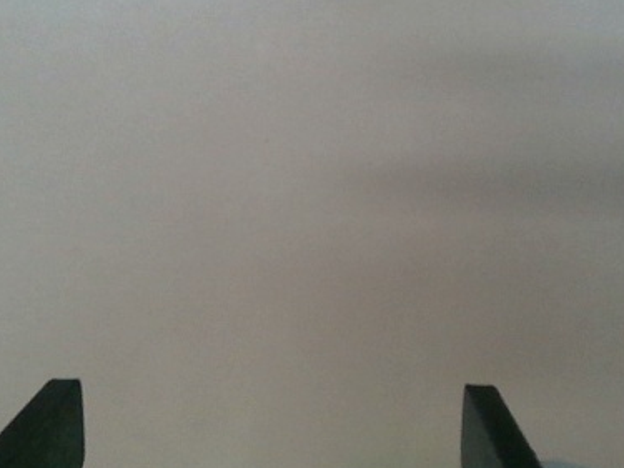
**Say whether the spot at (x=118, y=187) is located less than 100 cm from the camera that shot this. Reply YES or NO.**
YES

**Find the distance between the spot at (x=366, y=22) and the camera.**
Around 56.1 cm

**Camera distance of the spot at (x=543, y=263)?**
Around 64.5 cm

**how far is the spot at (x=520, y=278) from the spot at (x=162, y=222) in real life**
Around 35.9 cm

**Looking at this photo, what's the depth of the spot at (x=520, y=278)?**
Around 65.1 cm

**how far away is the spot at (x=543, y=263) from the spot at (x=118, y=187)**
Around 42.3 cm

